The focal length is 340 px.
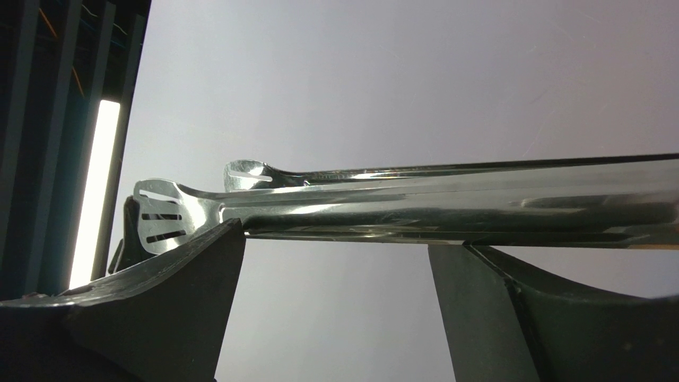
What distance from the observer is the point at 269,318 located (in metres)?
0.61

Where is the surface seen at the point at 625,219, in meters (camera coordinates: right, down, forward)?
(0.082, 0.008, 0.096)

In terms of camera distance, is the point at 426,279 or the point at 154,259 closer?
the point at 154,259

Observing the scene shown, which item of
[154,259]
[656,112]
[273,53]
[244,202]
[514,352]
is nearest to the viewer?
[514,352]

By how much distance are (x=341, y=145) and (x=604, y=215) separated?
0.47 metres

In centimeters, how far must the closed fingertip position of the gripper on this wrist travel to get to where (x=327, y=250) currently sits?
42.3

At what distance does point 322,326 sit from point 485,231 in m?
0.51

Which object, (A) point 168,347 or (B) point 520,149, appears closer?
(A) point 168,347

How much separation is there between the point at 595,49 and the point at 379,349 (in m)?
0.51

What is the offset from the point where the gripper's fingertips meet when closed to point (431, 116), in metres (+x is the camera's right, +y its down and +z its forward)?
(0.142, -0.125, 0.352)

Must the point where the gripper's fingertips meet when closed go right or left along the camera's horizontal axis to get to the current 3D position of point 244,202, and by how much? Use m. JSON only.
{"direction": "left", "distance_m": 0.039}

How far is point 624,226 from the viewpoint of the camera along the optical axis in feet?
0.32

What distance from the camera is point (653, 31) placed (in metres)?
0.40

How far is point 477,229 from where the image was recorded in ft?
0.36

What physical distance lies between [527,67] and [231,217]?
0.46m

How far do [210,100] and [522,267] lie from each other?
0.67m

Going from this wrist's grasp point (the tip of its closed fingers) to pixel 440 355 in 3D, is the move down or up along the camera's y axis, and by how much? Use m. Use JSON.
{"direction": "down", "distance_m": 0.224}

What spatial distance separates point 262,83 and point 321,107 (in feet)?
0.42

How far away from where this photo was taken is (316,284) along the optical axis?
572mm

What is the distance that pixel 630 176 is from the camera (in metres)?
0.10

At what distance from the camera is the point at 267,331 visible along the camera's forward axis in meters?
0.61

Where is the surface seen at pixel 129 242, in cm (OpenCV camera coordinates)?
(-12.6, 3.2, 20.8)

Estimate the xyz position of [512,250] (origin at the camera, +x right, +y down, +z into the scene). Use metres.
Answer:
(0.239, 0.082, 0.459)

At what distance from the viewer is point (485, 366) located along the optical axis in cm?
9.0

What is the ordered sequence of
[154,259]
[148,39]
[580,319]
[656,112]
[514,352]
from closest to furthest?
[580,319] → [514,352] → [154,259] → [656,112] → [148,39]

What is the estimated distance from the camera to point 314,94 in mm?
573

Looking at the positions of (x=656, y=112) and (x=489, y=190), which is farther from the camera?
(x=656, y=112)
